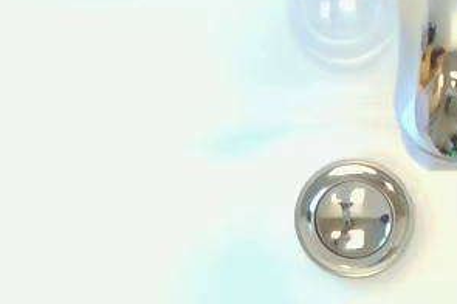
[request] gripper aperture needed for the drain at <355, 219>?
[reply] 61 mm
[request] Estimate the camera's range to the drain at <355, 219>.
[reply] 489 mm
